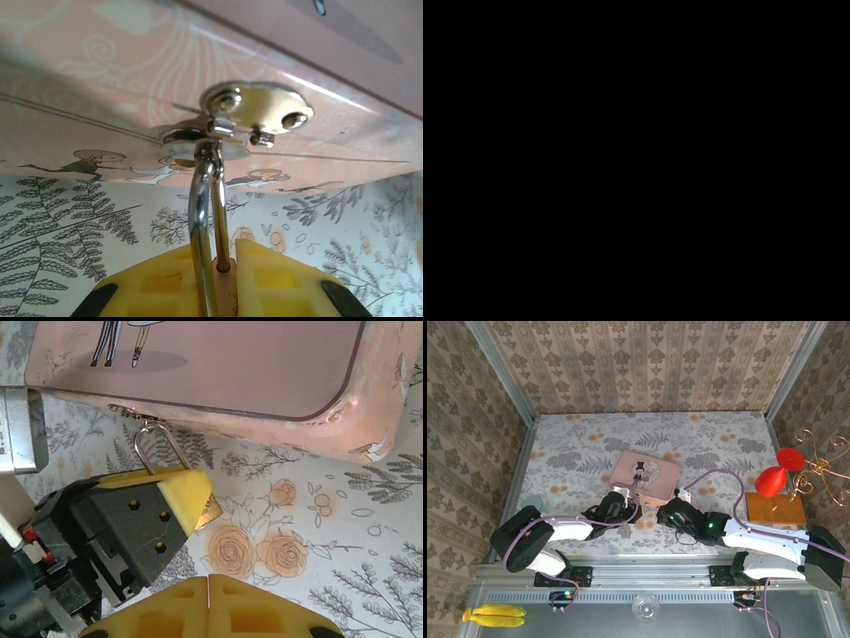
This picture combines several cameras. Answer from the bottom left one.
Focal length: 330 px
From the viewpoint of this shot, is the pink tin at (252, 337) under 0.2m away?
yes

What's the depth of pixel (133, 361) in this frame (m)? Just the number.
0.166

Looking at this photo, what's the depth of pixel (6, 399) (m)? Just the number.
0.144

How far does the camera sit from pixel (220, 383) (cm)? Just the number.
13.1

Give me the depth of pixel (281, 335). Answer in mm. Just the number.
117

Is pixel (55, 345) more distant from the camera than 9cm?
yes

